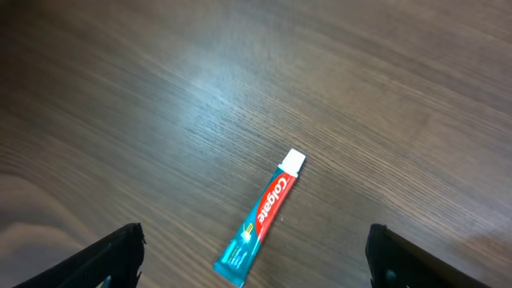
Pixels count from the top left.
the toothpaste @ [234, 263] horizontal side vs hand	left
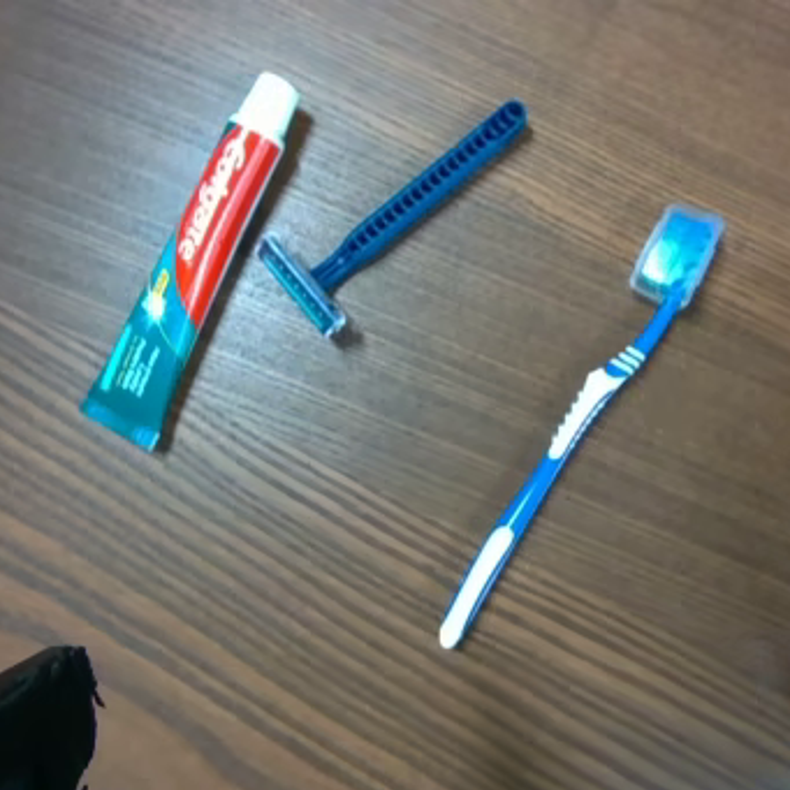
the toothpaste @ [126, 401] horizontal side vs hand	left
